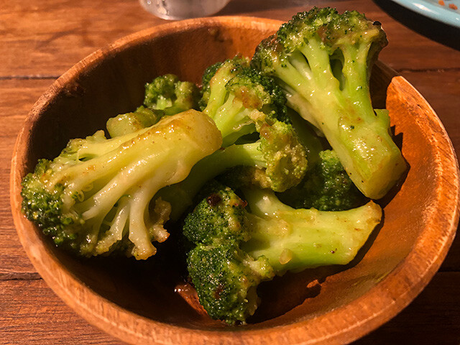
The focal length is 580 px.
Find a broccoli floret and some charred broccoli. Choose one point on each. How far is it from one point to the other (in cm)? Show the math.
Broccoli floret: at (116, 186), depth ≈ 16.6 cm
Charred broccoli: at (264, 245), depth ≈ 17.8 cm
Difference in the image plane ≈ 4.7 cm
Depth difference = 17.8 − 16.6 = 1.2 cm
Distance = √(difference in the image plane² + depth difference²) = √(4.7² + 1.2²) = 4.9 cm
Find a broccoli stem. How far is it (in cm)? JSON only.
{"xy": [345, 114], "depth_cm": 18.2}
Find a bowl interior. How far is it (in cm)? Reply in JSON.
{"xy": [162, 279], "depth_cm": 18.8}
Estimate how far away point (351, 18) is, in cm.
18.8
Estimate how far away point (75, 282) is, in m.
0.154
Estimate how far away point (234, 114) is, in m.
0.183
